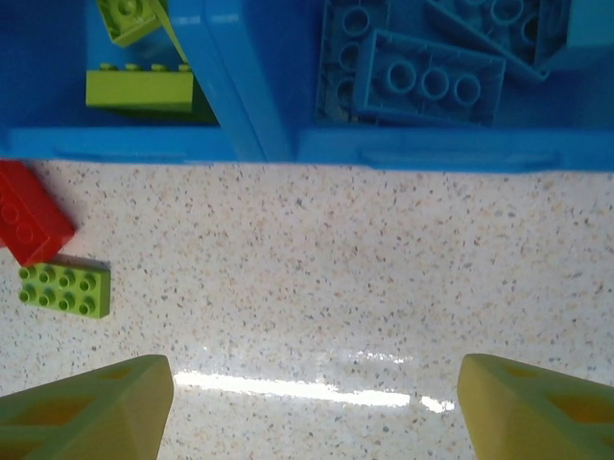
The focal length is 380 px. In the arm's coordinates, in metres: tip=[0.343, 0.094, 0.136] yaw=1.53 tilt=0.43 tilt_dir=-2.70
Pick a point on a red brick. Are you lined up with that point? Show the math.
Red brick: pixel (29, 226)
Spot straight below the gripper: (358, 277)
Gap right in the picture ≈ -0.204 m
Gap up in the picture ≈ 0.029 m
Picture right, in the arm's axes = (cos(yaw), sin(yaw)) = (cos(1.53), sin(1.53)) = (0.041, 0.999)
Picture up, in the arm's axes = (-sin(yaw), cos(yaw)) = (-0.999, 0.041)
Move = gap right × picture right + gap up × picture up = -0.204 × (0.041, 0.999) + 0.029 × (-0.999, 0.041) = (-0.037, -0.203) m
Goal = tip + move = (0.343, 0.094) + (-0.037, -0.203) = (0.306, -0.109) m
Distance to move = √((-0.037)² + (-0.203)²) = 0.206 m
Lined up (within 0.02 m)? 0.206 ≥ 0.02, so no
